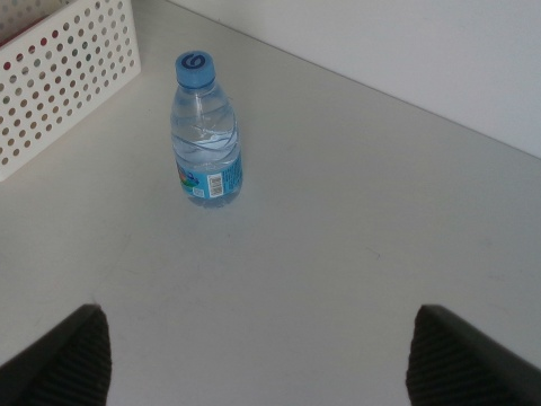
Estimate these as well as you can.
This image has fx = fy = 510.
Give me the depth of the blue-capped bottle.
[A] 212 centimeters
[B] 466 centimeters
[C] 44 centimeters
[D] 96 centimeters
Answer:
C
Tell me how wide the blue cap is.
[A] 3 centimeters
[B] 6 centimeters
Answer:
A
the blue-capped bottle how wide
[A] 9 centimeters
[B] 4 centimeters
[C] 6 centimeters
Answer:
C
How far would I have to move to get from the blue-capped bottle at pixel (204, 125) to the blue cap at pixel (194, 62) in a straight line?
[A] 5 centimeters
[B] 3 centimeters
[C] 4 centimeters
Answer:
A
